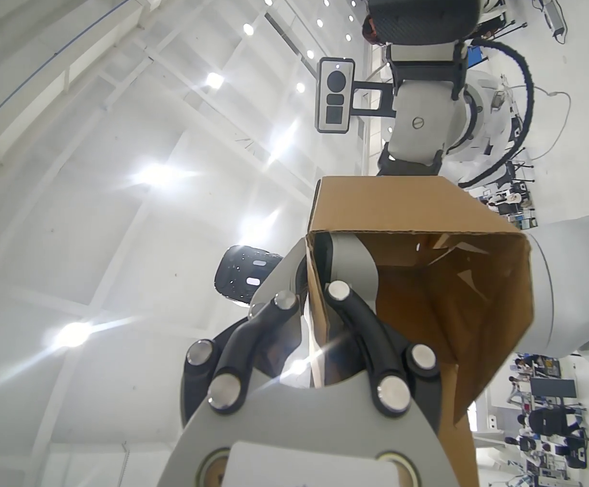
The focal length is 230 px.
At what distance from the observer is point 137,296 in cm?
344.4

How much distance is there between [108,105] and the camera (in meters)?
3.151

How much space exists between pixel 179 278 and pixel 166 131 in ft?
7.659

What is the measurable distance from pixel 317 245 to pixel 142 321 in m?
4.235

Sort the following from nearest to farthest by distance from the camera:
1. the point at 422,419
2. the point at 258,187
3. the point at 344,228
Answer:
the point at 422,419 → the point at 344,228 → the point at 258,187

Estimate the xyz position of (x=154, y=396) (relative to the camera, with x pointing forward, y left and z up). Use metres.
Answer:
(3.586, 2.163, -2.382)

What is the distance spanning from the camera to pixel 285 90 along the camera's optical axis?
458.9 cm

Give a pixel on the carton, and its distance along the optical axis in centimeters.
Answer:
[399, 209], 10.0 centimeters

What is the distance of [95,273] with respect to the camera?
3.182 meters

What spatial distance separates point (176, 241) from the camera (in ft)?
12.071

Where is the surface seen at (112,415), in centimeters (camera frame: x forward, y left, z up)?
(330.4, 268.6, -252.5)

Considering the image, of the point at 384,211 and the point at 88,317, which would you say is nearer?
the point at 384,211

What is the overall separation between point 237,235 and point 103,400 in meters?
3.131

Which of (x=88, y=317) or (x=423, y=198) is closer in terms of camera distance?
(x=423, y=198)

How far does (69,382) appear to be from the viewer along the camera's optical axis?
9.992 ft

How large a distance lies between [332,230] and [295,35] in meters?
6.441

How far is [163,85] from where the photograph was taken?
350.7 centimetres

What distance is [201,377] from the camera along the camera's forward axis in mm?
71
